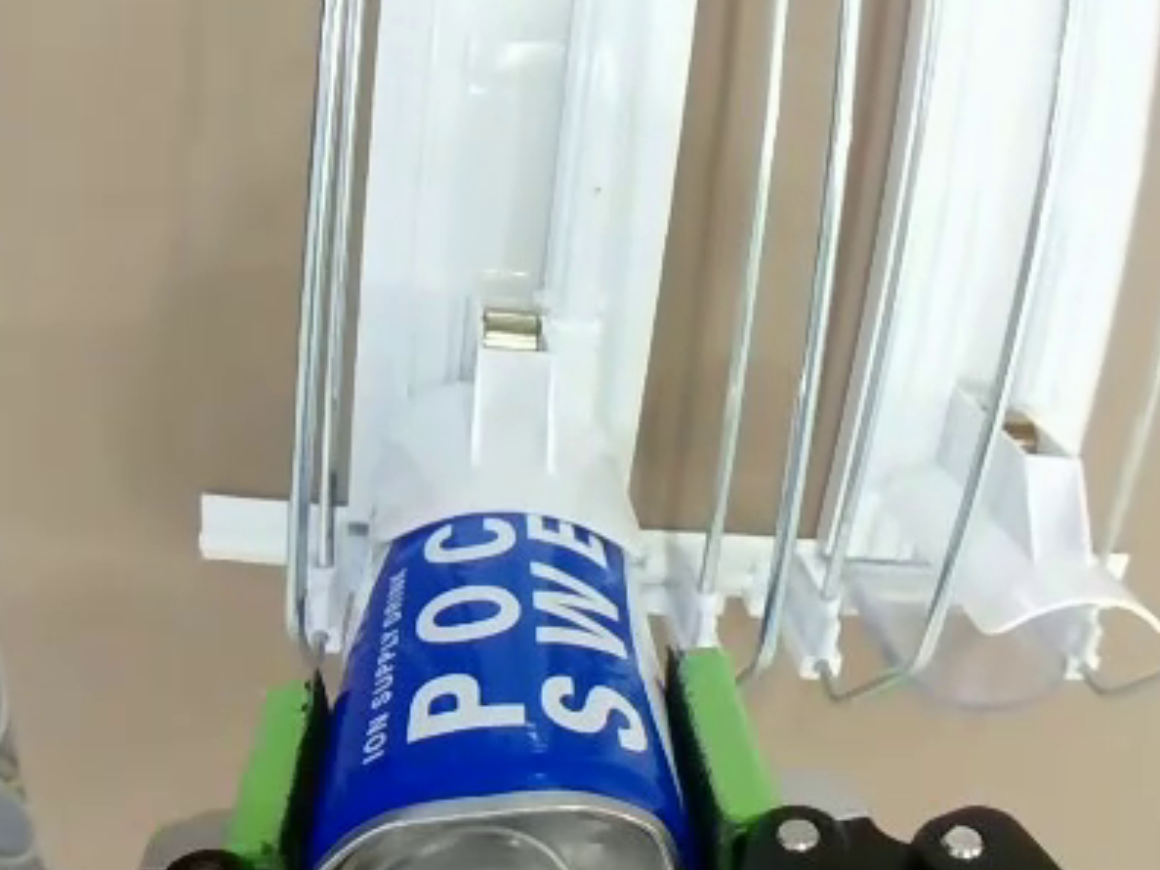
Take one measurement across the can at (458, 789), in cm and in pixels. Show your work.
Actual size ≈ 4.0 cm
Opposite edges: (318, 798), (675, 776)
Apparent size = √((675 − 318)² + (798 − 776)²) = 358 px
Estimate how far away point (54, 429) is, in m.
0.246
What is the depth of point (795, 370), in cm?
23.8
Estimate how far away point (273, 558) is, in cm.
25.4
